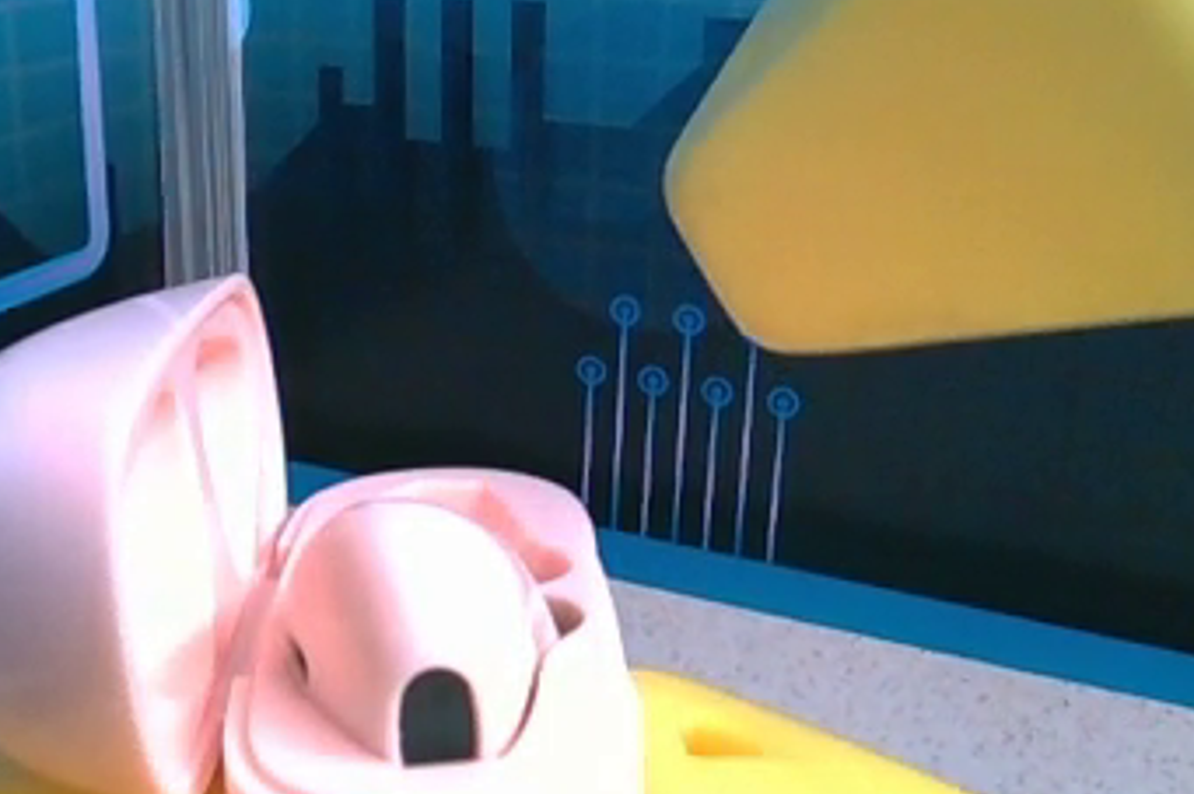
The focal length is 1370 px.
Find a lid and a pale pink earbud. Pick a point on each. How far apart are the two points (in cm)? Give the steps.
Lid: at (89, 512), depth ≈ 5.9 cm
Pale pink earbud: at (414, 620), depth ≈ 6.1 cm
Difference across the image ≈ 1.5 cm
Depth difference = 6.1 − 5.9 = 0.2 cm
Straight-line distance = √(difference across the image² + depth difference²) = √(1.5² + 0.2²) = 1.5 cm
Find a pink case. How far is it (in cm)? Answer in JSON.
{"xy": [120, 599], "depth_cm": 5.9}
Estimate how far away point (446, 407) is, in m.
0.836
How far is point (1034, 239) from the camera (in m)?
0.078
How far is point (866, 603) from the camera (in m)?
0.726
